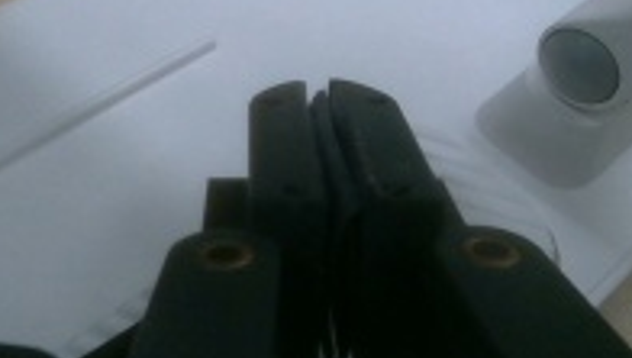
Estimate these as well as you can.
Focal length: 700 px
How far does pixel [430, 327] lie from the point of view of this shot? I'd say 7.4 centimetres.
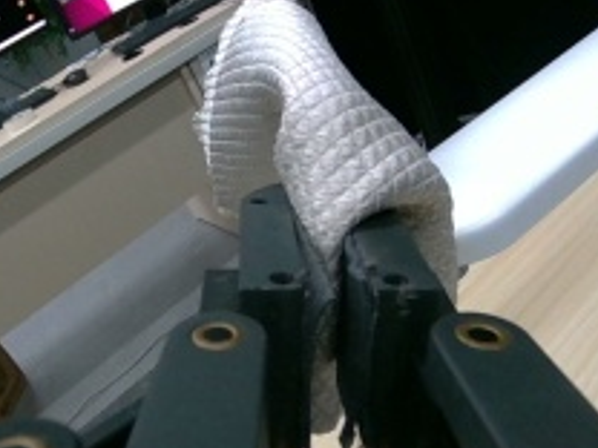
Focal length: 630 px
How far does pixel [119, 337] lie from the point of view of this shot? I'd say 200.7 centimetres.
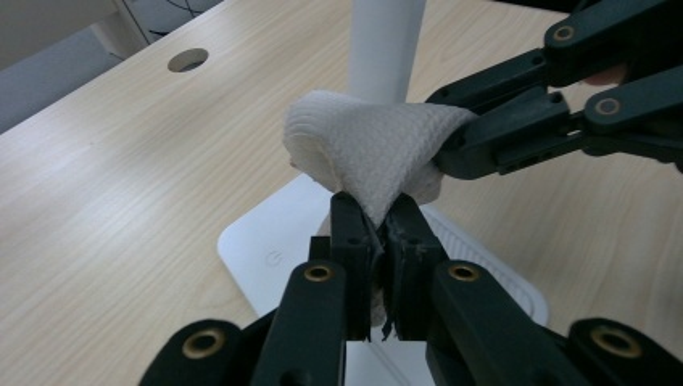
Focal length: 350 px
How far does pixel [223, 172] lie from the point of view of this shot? I'd say 28.9 centimetres.
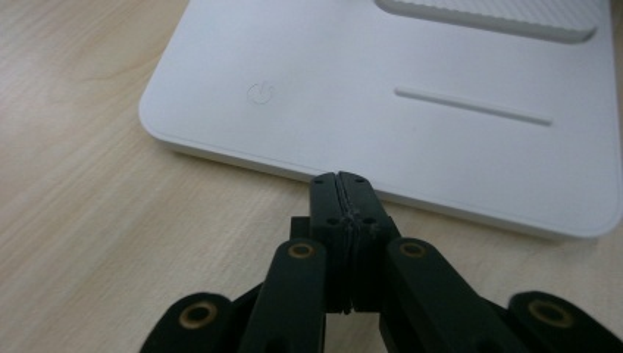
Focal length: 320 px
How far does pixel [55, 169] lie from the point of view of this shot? I'd say 12.2 centimetres.
